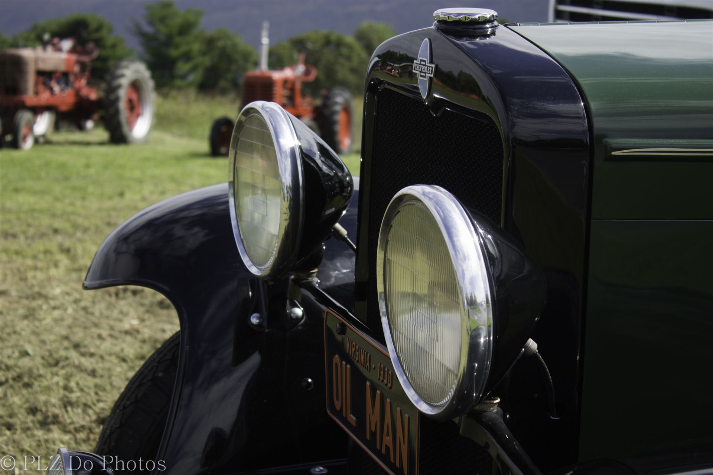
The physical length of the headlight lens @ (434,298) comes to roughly twenty-six centimetres.
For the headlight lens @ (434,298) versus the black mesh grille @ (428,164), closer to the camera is the headlight lens.
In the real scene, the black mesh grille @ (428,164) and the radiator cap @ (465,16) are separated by twenty-one centimetres, point to point.
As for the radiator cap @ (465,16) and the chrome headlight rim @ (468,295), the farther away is the radiator cap.
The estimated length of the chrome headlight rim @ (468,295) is twenty-four centimetres.
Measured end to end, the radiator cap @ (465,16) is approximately eight centimetres.
